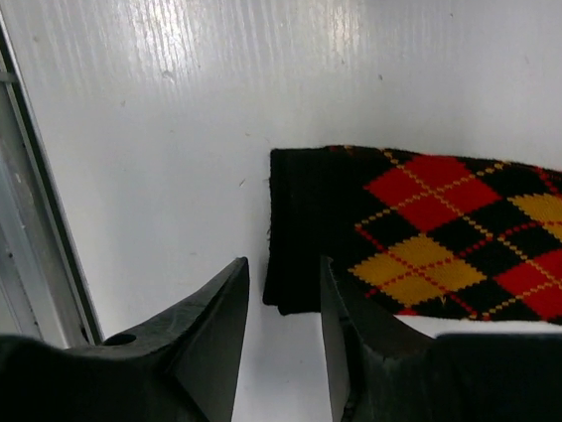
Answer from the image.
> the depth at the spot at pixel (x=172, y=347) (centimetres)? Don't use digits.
Seven centimetres
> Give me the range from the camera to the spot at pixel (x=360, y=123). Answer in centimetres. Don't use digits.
Sixteen centimetres
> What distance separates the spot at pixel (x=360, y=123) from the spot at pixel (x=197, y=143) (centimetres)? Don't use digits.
Seven centimetres
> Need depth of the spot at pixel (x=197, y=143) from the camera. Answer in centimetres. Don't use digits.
Sixteen centimetres
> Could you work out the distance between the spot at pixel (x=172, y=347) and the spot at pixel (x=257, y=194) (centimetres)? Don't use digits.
Ten centimetres
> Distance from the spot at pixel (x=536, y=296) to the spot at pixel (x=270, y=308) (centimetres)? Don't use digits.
Twelve centimetres
